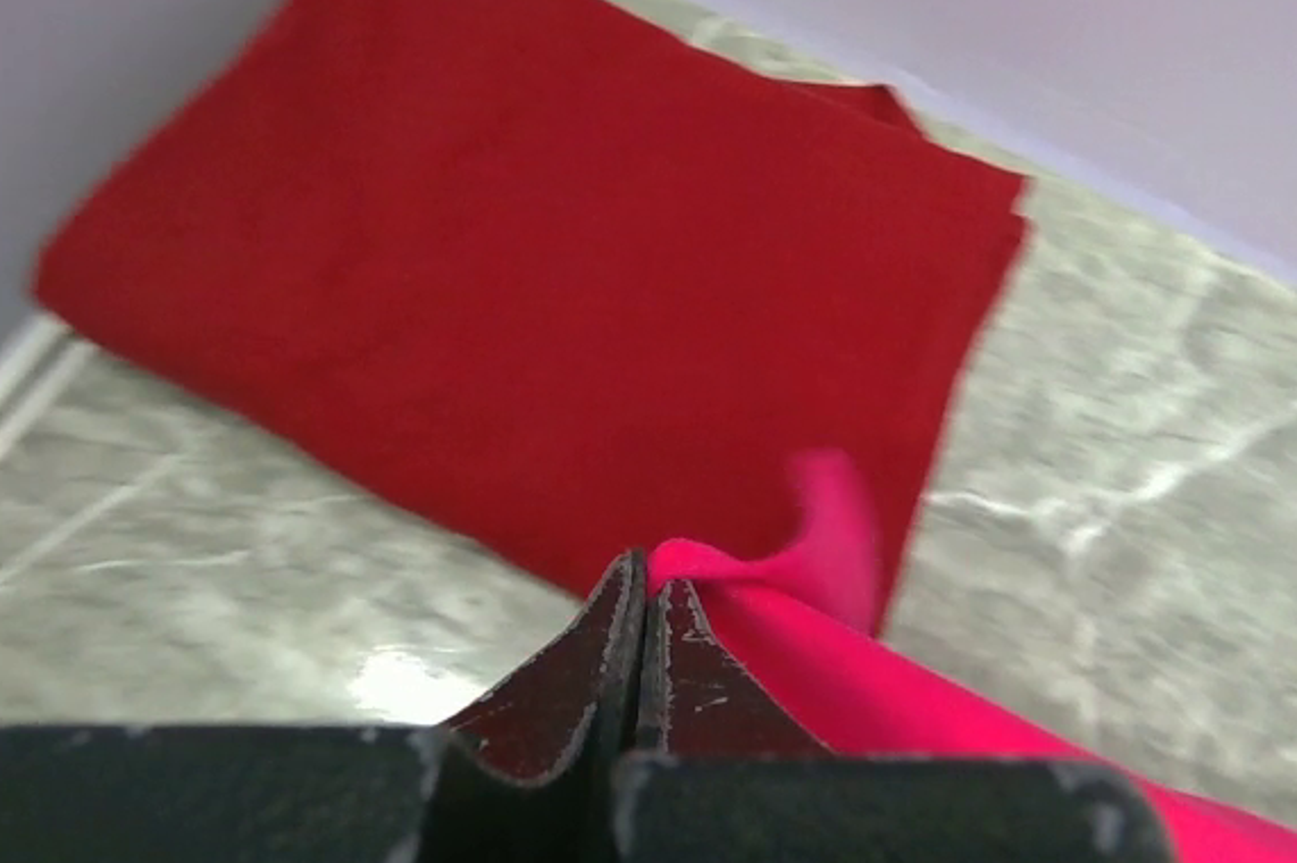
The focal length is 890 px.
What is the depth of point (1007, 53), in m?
0.345
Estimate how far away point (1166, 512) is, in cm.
31.9
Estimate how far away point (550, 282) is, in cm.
28.1
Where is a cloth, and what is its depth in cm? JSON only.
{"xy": [544, 266], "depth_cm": 28.3}
